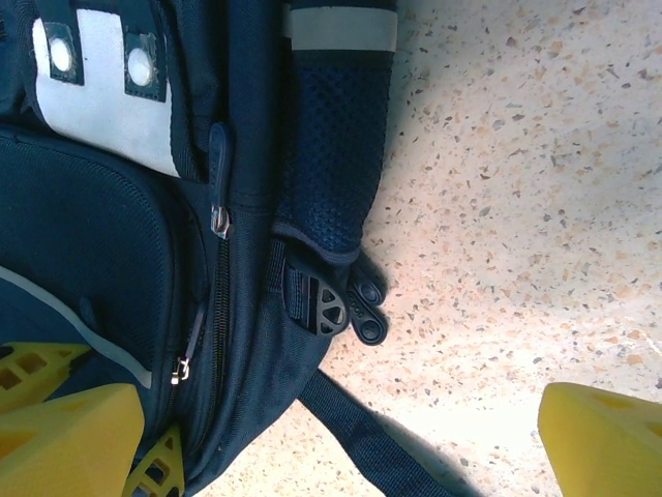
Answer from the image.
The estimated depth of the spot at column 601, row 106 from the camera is 12.5 centimeters.
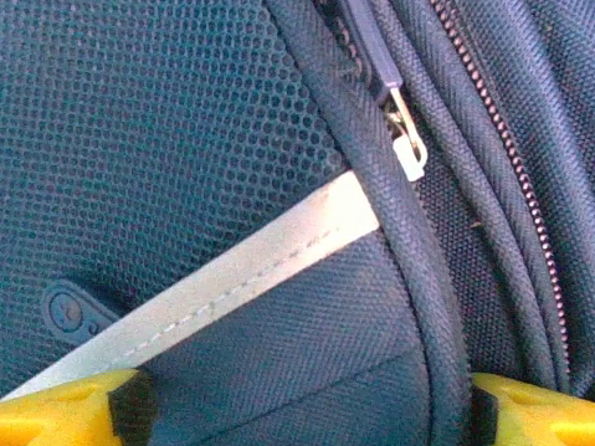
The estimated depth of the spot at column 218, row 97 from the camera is 8.3 centimeters.
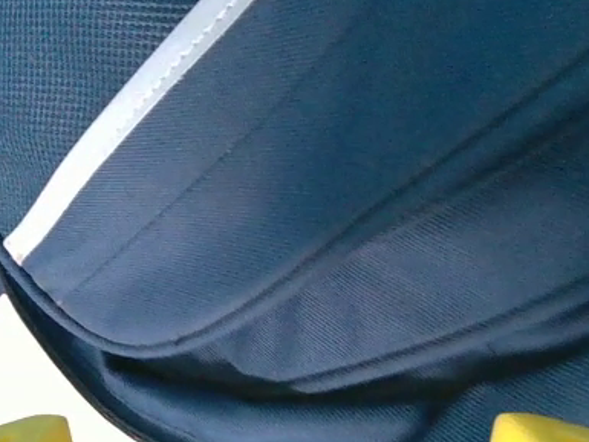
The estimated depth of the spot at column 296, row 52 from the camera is 13.2 centimeters.
